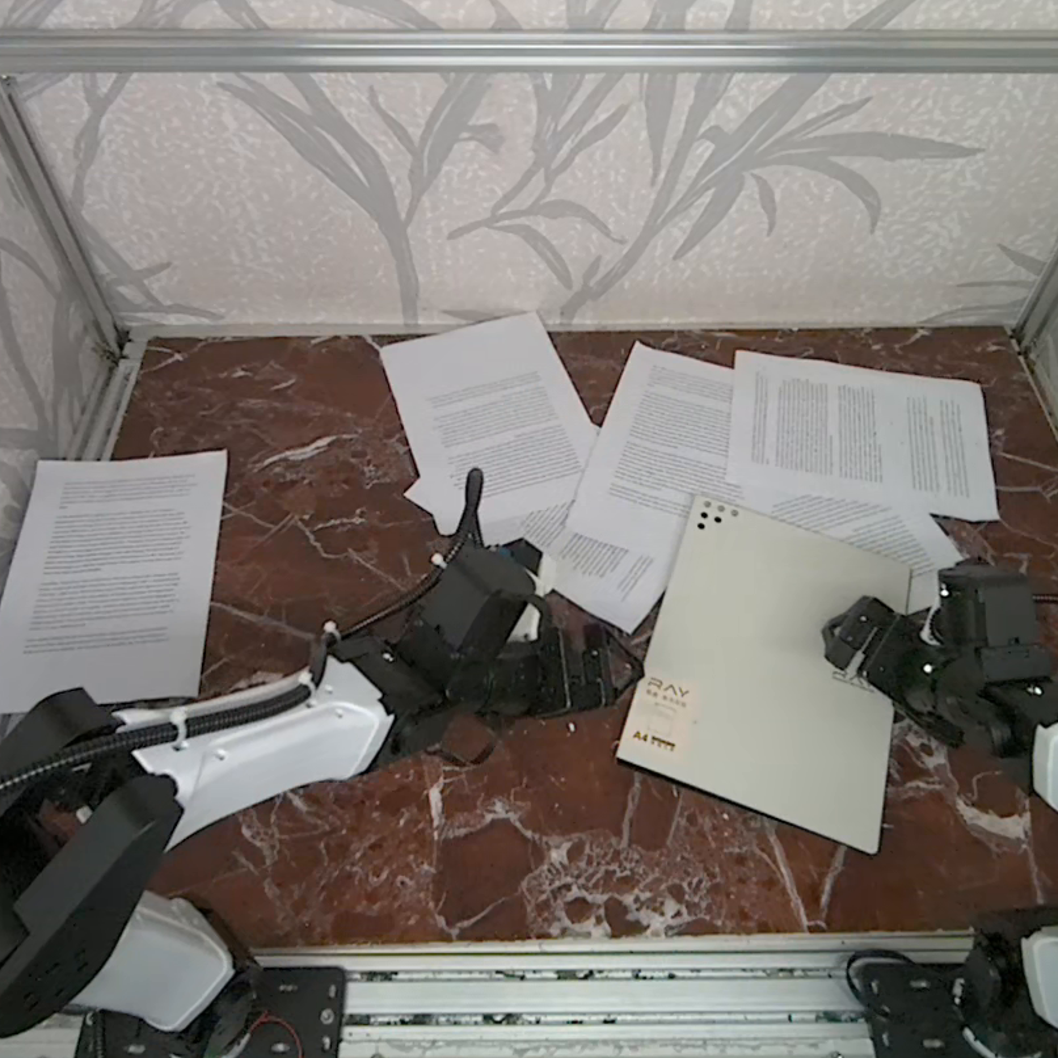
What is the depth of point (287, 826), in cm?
85.8
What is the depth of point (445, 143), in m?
1.073
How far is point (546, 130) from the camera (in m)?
1.060
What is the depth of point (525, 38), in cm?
96.9
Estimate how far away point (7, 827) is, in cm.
44.9
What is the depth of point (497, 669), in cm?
73.5
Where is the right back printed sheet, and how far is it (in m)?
(918, 442), 1.138 m
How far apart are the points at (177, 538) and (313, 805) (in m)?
0.339
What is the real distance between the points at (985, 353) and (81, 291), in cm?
111.9
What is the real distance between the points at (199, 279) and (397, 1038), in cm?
86.0
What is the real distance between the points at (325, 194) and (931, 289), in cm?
77.3
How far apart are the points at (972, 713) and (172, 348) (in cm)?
99.2
